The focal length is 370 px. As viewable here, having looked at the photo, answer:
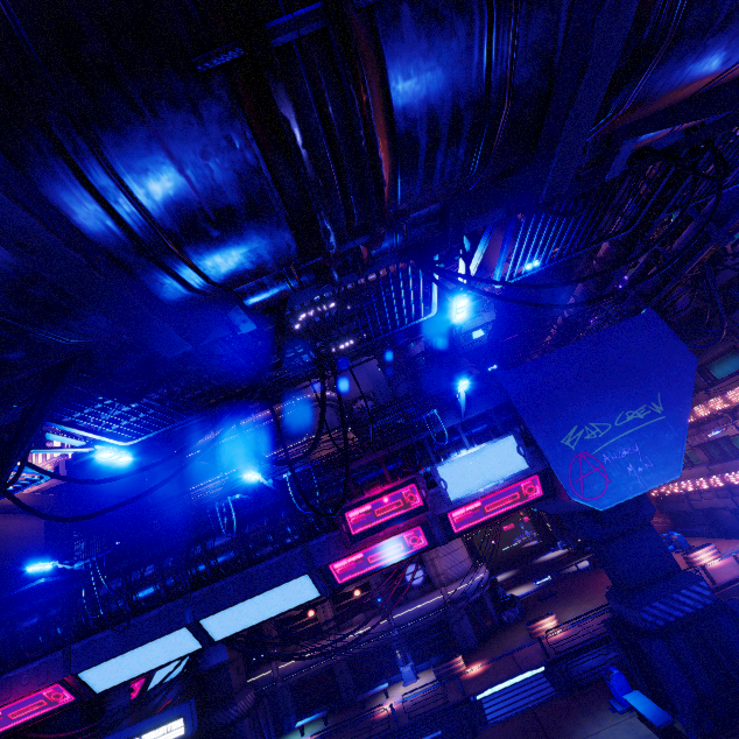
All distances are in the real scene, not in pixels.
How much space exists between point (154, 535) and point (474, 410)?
1313 centimetres

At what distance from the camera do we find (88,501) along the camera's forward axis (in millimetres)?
33013

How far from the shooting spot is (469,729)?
1916cm

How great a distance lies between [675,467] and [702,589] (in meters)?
5.26

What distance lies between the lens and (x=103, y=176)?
3.97 feet

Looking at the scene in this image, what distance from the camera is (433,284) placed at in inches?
243

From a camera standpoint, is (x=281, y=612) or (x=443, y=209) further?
(x=281, y=612)

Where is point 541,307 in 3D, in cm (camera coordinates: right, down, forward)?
(162, -59, 351)

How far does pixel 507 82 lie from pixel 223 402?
261 inches

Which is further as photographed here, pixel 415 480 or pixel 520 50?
pixel 415 480

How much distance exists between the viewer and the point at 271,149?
1.28 m

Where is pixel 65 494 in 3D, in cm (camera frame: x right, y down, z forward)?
(-2147, 885, 2641)

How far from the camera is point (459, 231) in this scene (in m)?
3.17

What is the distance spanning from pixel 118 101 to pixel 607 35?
1.58m

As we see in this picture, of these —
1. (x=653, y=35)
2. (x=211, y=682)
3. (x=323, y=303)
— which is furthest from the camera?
(x=211, y=682)

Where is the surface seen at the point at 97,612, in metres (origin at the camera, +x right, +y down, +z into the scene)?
(-10.93, 9.76, 15.02)

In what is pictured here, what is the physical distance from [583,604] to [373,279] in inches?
1765

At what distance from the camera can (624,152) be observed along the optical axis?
309 cm

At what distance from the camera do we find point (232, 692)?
27161 mm

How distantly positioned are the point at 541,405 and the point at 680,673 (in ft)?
33.4

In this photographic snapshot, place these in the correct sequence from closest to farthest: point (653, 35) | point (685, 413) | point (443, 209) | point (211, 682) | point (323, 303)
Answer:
point (653, 35) < point (443, 209) < point (323, 303) < point (685, 413) < point (211, 682)

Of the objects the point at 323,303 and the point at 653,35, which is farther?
the point at 323,303

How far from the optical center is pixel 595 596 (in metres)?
29.2
